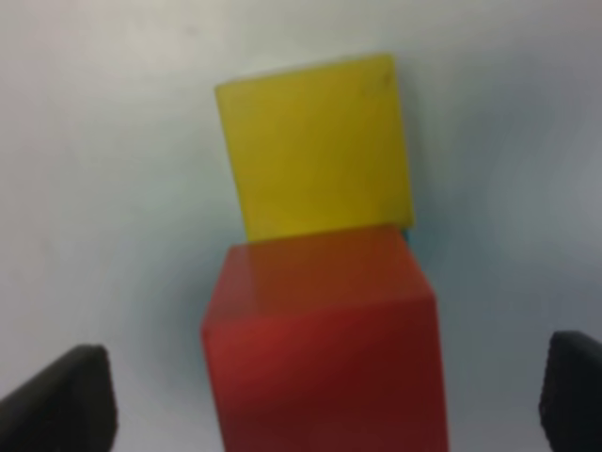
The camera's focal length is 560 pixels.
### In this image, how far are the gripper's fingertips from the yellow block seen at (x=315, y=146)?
52 millimetres in a straight line.

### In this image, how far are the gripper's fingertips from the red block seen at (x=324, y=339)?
22 millimetres in a straight line.

